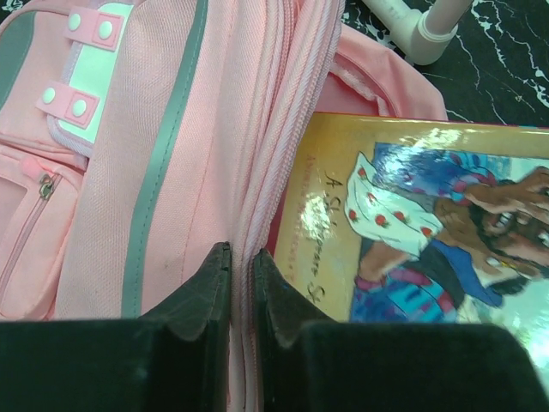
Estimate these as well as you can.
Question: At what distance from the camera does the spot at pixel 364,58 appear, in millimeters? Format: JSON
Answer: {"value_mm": 258}

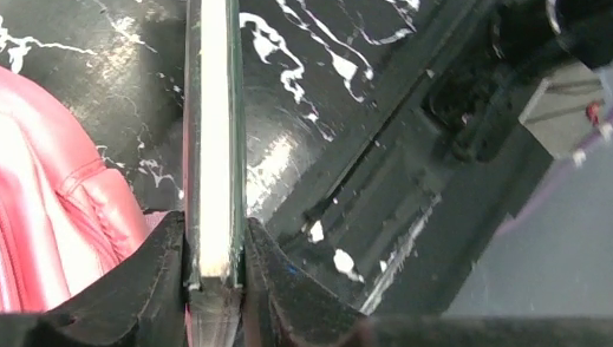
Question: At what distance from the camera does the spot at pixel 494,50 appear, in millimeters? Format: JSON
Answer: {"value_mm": 413}

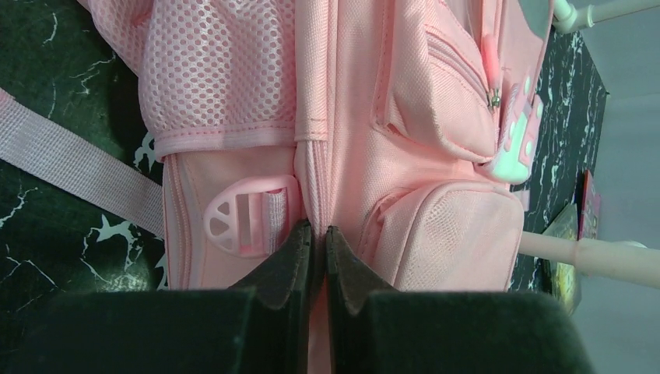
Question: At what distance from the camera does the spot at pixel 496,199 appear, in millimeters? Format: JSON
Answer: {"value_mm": 172}

